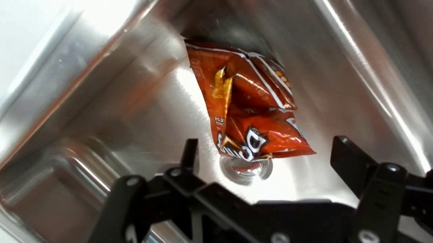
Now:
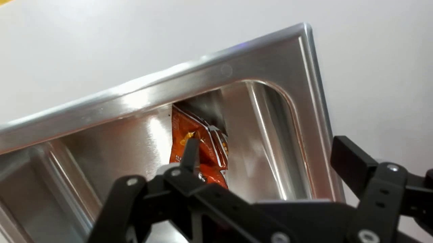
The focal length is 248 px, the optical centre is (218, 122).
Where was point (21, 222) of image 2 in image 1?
out of view
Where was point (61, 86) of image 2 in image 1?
[8, 46]
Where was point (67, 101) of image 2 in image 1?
[24, 65]
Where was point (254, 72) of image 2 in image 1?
out of view
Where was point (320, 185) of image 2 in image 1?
out of view
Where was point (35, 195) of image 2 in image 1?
[69, 213]
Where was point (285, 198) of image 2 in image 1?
[416, 142]
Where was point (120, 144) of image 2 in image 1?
[145, 127]
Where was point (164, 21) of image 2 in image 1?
out of view
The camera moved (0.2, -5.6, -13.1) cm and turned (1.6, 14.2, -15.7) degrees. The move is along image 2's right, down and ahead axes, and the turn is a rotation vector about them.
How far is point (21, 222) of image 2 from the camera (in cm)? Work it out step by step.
Same point in image 1: out of view, so can't triangulate
Depth by eye ≈ 35.7 cm
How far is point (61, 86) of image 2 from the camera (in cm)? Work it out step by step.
Same point in image 1: (8, 46)
Lens distortion: small
Without the rotation = (8, 46) rotated by (-1.6, -14.2, 15.7) degrees = (-83, -46)
Shift in x = -83 - 61 = -144 px
Pixels from centre = -83 - 218 = -301 px
Depth = (focal length × move right - pixels from centre × move ahead) / shift = (248 × 0.2 - (-301) × (-13.1)) / (-144) = (49.6 - 3943.1) / (-144) = -3893.5 / (-144) = 27.0 cm
